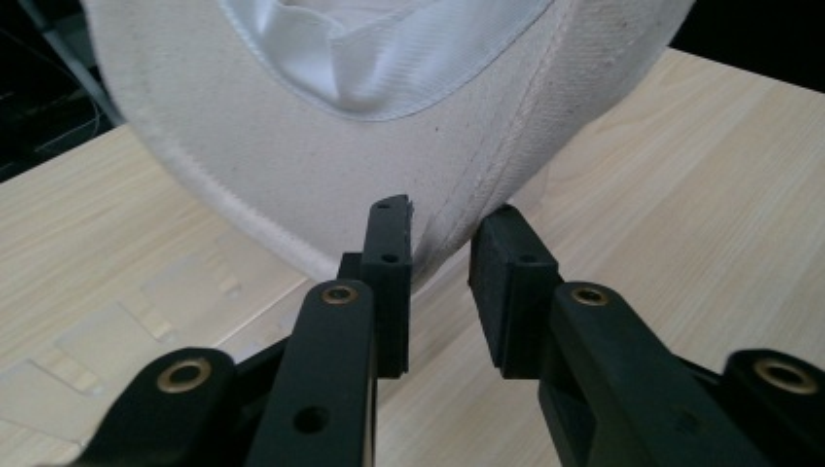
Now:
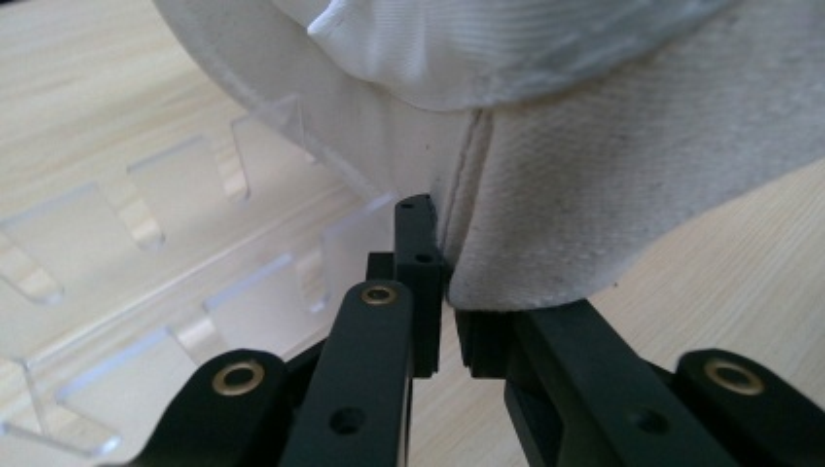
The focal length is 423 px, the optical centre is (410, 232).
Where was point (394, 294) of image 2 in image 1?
on the gripper
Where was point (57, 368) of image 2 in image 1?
hidden
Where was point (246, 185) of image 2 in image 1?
[237, 283]
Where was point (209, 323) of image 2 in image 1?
hidden
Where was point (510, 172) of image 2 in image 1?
moved
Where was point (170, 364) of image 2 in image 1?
hidden
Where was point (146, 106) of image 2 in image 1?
[165, 221]
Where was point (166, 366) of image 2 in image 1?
hidden
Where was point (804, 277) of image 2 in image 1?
[732, 292]
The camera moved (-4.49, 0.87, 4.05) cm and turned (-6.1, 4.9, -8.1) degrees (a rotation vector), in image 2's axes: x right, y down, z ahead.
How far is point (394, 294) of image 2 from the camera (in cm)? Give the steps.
Match in image 1: it moves with the camera, so can't triangulate
Depth by eye: about 7.7 cm
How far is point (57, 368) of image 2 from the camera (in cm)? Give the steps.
Match in image 1: hidden, so can't triangulate
Depth by eye: about 16.9 cm
